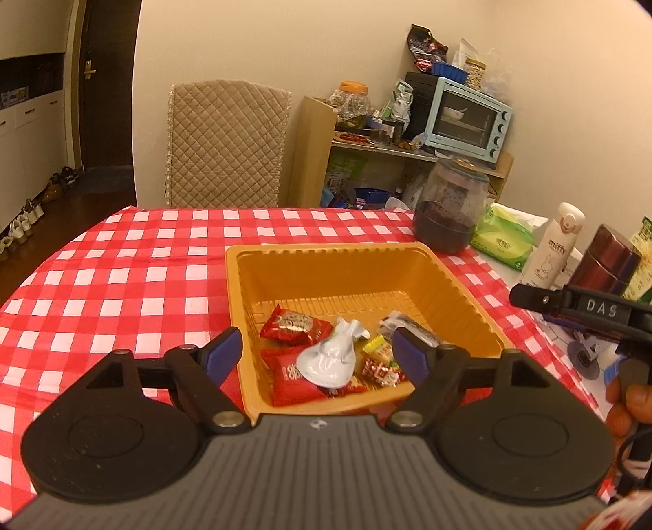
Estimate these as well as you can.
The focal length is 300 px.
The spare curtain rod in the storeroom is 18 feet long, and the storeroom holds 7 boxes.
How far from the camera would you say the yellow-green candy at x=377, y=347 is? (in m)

around 0.322 m

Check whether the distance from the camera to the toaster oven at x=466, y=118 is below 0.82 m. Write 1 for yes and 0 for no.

0

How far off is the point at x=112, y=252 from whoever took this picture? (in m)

around 0.380 m

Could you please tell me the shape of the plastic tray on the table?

Rectangular with rounded corners

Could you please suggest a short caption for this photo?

A gripper reaches towards a tray of wrapped snacks on a checked tablecloth.

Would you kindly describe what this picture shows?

A black two-fingered gripper is held in front of a yellow-orange tray of wrapped packets and a white object on a table with a red and white checked tablecloth, with a chair and a cluttered shelf behind.

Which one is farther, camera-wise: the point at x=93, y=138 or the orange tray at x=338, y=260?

the point at x=93, y=138

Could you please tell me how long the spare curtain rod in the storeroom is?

The spare curtain rod is 18 feet long.

